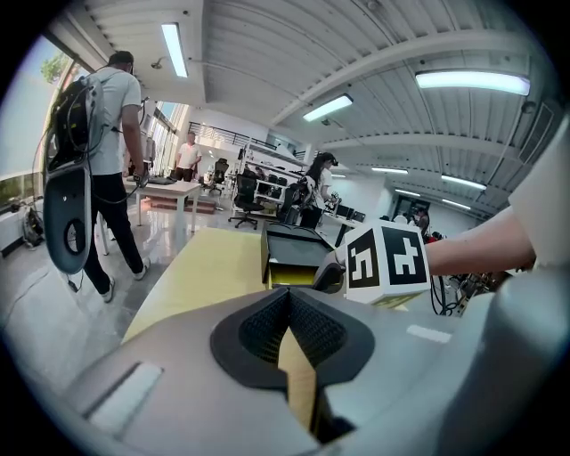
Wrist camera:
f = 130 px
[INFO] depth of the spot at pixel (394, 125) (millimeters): 7818
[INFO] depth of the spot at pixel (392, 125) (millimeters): 7972
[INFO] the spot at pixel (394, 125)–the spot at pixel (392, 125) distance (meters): 0.230
